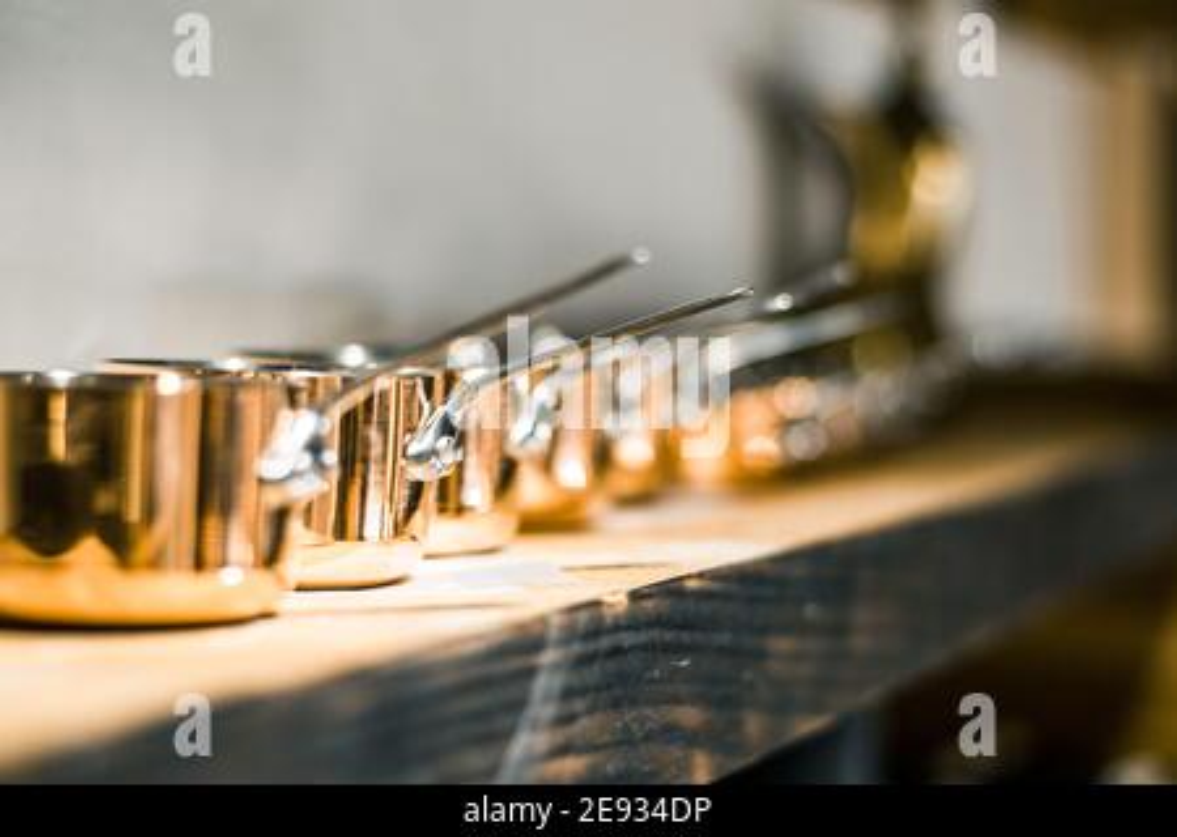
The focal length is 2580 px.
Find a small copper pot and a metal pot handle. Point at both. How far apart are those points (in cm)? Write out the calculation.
Small copper pot: at (362, 466), depth ≈ 79.0 cm
Metal pot handle: at (459, 404), depth ≈ 81.0 cm
Difference in the image plane ≈ 3.4 cm
Depth difference = 81.0 − 79.0 = 2.0 cm
Distance = √(difference in the image plane² + depth difference²) = √(3.4² + 2.0²) = 3.9 cm
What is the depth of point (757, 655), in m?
0.893
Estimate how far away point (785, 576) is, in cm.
92.2
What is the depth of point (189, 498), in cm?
71.0
